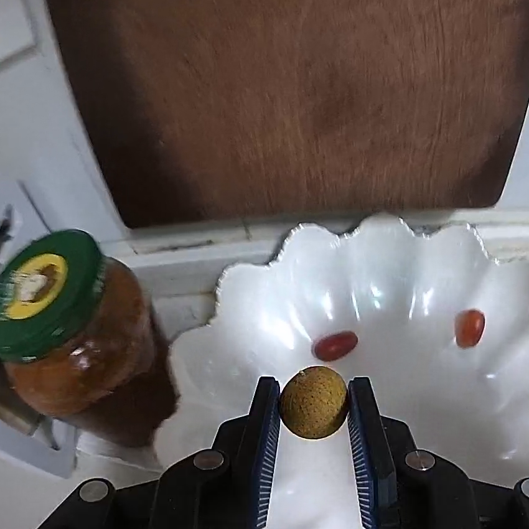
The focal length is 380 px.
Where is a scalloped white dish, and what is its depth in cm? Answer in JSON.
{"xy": [481, 406], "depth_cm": 25.1}
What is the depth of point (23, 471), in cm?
22.9
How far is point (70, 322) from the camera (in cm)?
15.0
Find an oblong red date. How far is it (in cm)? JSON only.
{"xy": [333, 346], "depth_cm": 27.2}
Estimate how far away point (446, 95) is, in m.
0.18
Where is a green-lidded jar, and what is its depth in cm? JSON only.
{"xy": [66, 324], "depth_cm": 14.9}
